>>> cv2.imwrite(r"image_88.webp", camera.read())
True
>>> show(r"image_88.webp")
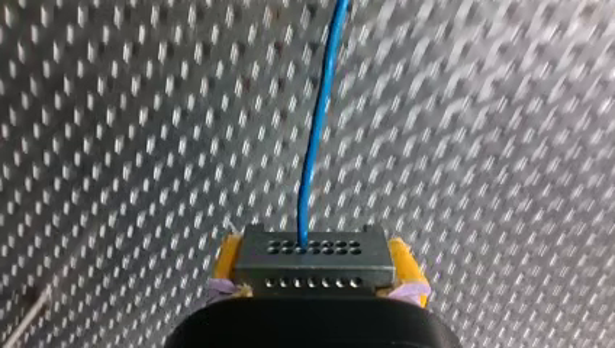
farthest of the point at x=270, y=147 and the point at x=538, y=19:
The point at x=270, y=147
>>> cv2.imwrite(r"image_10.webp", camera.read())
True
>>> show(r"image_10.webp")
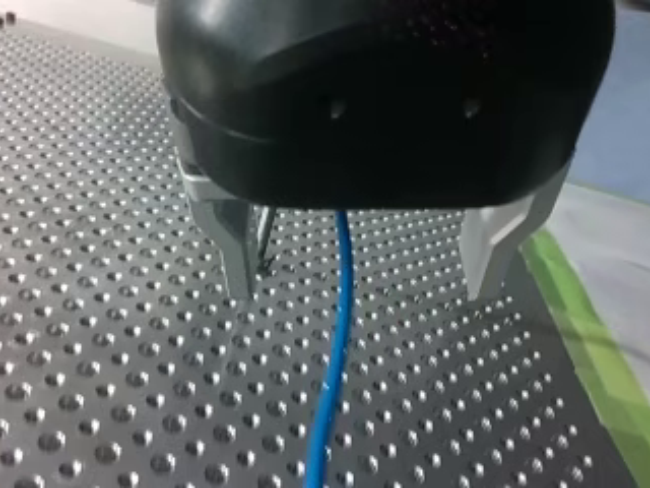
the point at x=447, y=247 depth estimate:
0.469 m
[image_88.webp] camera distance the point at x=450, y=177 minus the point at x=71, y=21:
0.044 m
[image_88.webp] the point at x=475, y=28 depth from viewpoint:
0.229 m
